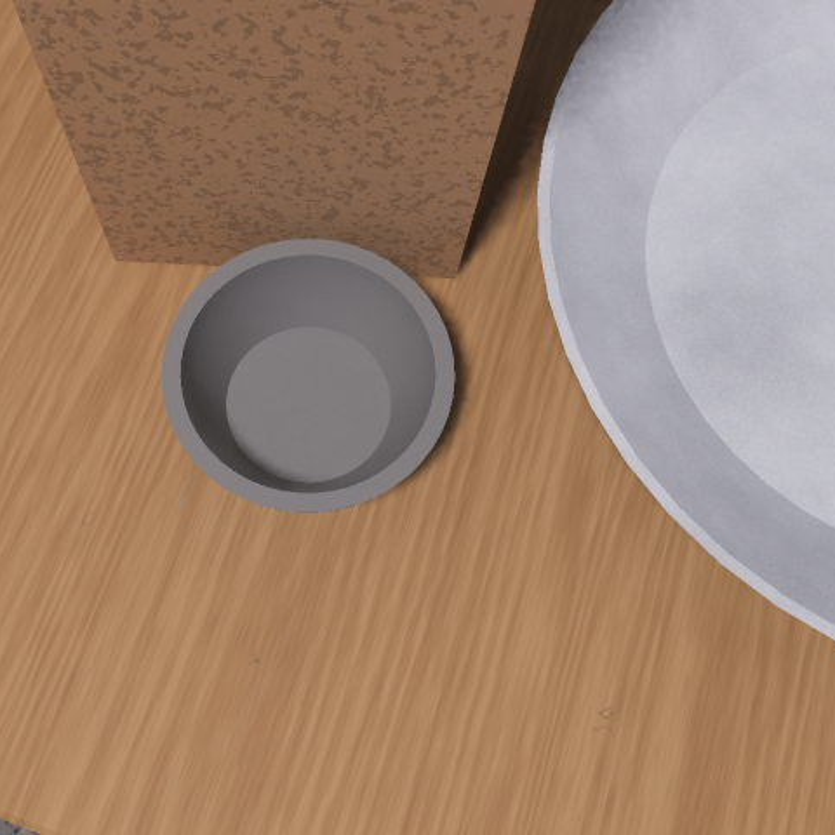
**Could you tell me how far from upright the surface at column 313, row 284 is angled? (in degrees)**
Roughly 21°

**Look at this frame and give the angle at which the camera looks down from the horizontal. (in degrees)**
Roughly 71°

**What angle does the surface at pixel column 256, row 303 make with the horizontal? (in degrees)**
Roughly 68°

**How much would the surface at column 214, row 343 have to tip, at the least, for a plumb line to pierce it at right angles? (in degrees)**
Roughly 68°

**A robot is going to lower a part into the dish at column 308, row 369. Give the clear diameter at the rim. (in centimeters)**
Roughly 6.6 cm

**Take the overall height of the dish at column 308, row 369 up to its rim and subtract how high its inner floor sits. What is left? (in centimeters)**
Roughly 2.6 cm

